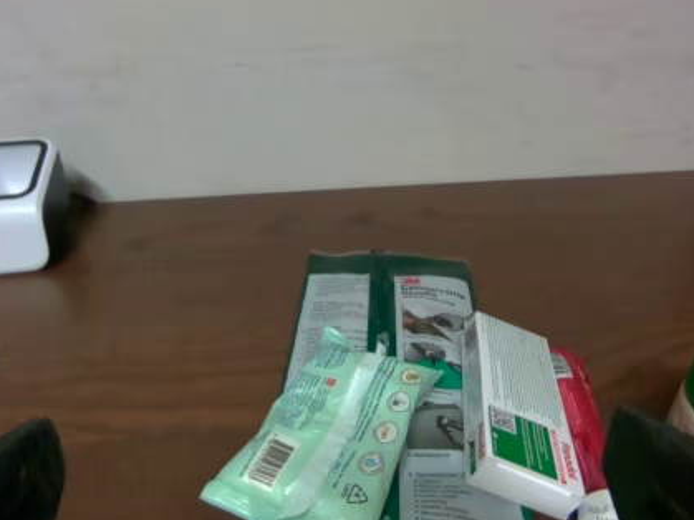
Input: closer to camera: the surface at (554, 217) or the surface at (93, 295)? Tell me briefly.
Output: It's the surface at (93, 295).
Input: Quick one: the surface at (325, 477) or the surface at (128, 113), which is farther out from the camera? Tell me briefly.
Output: The surface at (128, 113) sits farther back.
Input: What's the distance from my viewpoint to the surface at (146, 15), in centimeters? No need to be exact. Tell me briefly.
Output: Roughly 51 cm from the viewpoint.
